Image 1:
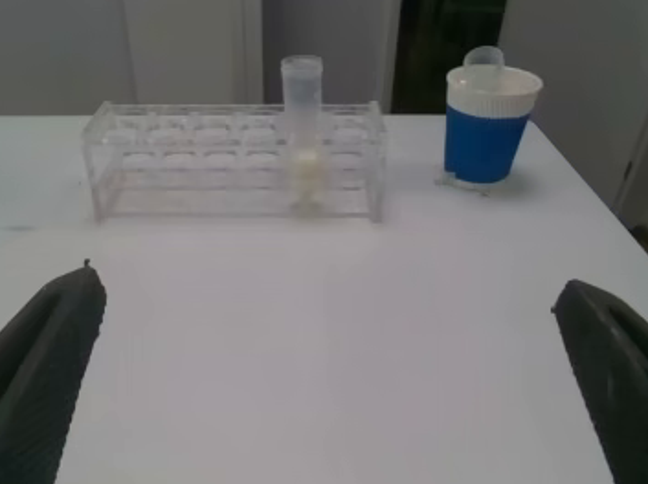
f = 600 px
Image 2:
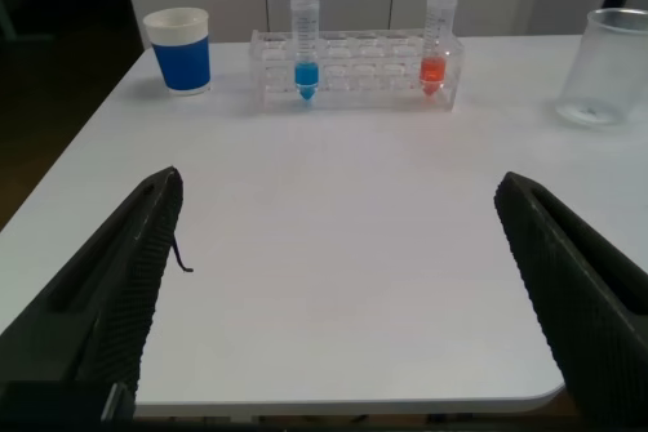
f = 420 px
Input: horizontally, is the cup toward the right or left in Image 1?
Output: right
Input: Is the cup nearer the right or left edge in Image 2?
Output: left
